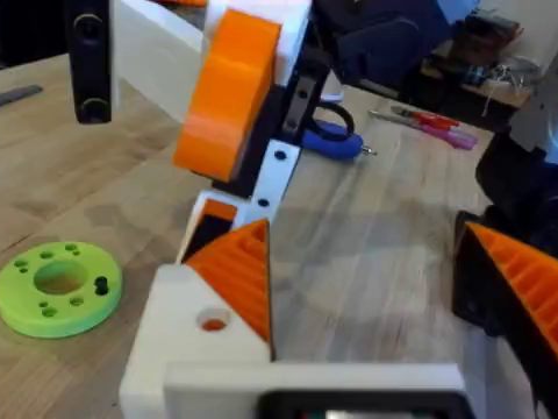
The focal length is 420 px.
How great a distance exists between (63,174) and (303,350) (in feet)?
1.06

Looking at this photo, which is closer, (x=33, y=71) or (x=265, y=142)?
(x=265, y=142)

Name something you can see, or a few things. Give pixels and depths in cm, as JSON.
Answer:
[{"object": "green disc", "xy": [58, 286], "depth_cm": 33.4}, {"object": "holder", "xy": [19, 290], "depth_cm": 30.5}]

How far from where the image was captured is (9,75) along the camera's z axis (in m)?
0.63

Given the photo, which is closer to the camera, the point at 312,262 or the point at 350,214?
the point at 312,262

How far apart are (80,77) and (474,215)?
0.47 meters

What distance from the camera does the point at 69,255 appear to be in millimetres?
342

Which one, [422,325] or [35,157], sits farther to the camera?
[35,157]

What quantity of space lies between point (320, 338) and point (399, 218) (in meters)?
0.24

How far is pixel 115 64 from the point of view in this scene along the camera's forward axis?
0.29 m

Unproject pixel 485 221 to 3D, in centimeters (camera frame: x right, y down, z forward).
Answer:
(22.3, 1.3, 46.5)

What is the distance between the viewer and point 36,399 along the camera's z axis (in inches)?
10.40

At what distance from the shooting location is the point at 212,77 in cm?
14.3

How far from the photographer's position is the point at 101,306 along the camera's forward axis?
0.31 metres

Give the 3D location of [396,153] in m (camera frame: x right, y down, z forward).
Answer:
(0.192, -0.092, 0.699)

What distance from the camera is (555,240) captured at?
417 millimetres

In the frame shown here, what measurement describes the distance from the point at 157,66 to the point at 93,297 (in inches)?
6.89

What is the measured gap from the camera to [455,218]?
1.855 ft
